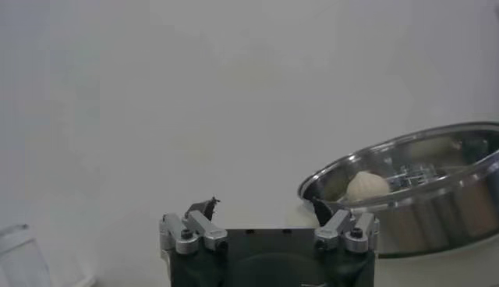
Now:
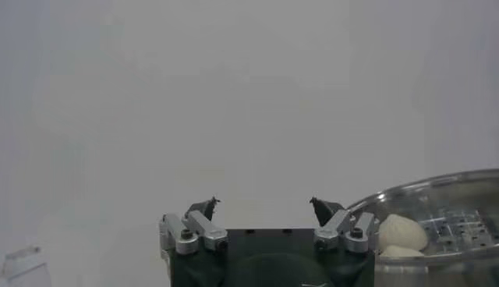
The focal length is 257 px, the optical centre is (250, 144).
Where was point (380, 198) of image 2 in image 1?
[351, 159]
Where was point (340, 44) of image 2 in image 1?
[314, 14]
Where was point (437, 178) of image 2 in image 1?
[399, 138]
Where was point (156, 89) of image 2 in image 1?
[133, 63]
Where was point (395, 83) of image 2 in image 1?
[367, 53]
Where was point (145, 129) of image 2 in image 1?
[124, 104]
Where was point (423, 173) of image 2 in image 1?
[392, 138]
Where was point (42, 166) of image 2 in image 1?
[20, 145]
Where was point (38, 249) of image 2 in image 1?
[26, 226]
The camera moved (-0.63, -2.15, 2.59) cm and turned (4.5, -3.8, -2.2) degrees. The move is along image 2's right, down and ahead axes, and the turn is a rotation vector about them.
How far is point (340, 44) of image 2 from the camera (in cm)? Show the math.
Same point in image 1: (314, 14)
Lens distortion: small
With the camera's turn undone = (314, 14) rotated by (-4.5, 3.8, 2.2) degrees = (334, 39)
Parallax in x = 334 − 340 = -6 px, too small to triangulate
Depth ≈ 68.2 cm
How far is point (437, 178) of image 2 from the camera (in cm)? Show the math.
Same point in image 1: (399, 138)
Lens distortion: small
With the camera's turn undone = (399, 138) rotated by (-4.5, 3.8, 2.2) degrees = (423, 165)
Parallax in x = 423 − 437 = -14 px
Pixels from centre = 423 − 250 = 173 px
Depth = (focal length × move right − pixels from centre × move ahead) ÷ parallax = (257 × (-0.63) − 173 × 2.59) ÷ (-14) = (-161.91 − 448.07) ÷ (-14) = -609.98 ÷ (-14) = 43.6 cm
